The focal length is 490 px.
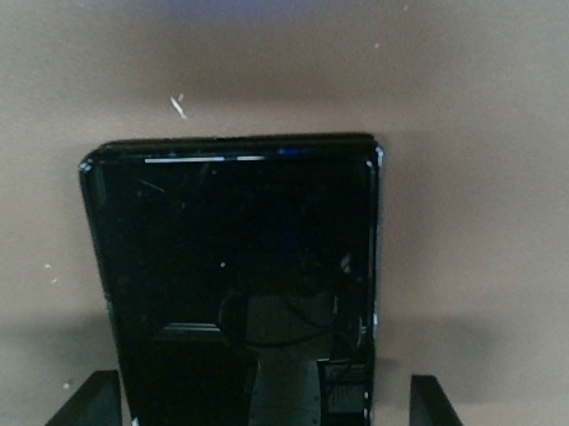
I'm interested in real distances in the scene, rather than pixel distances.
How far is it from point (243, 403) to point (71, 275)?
61 millimetres

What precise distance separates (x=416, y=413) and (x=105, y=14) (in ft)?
0.42

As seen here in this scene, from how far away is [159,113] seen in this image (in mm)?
120

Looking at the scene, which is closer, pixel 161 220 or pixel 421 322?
pixel 161 220

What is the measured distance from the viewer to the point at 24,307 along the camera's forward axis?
144 millimetres

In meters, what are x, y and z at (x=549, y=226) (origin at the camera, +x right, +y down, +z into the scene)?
(0.072, 0.004, 0.132)

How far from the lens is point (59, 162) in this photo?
126mm

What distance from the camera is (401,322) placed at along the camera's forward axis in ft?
0.48

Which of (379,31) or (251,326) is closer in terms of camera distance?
(379,31)

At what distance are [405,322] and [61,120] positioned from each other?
10.9 centimetres

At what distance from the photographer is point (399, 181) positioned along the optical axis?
0.13m

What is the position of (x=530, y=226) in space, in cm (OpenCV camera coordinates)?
(6.7, 0.4, 13.2)

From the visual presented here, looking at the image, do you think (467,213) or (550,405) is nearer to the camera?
(467,213)

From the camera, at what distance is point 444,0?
10.8cm

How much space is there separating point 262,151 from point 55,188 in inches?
2.23

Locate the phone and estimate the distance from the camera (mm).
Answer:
(238, 321), 132 mm

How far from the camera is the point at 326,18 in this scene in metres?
0.11

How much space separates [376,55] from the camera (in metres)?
0.11
